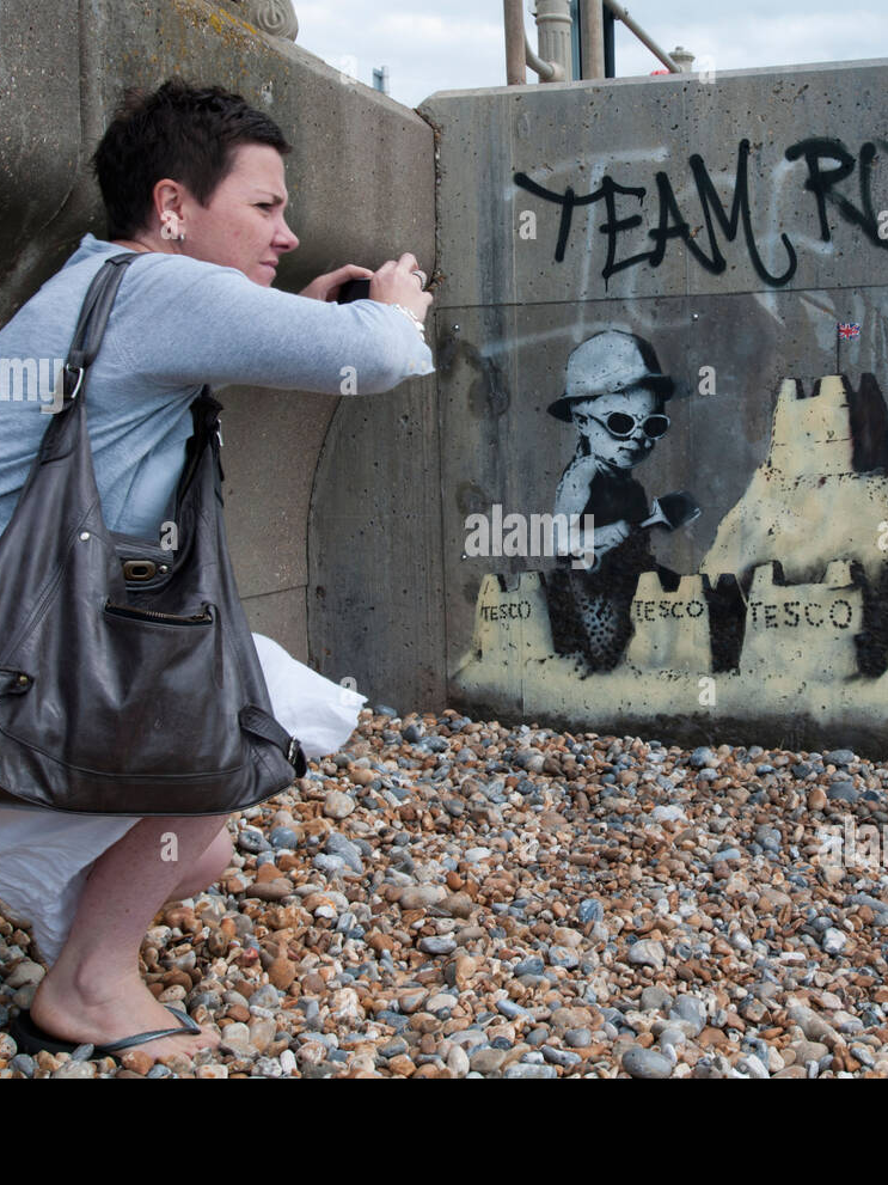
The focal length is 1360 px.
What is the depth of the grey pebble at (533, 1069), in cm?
260.9
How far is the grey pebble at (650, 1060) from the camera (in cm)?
267.8
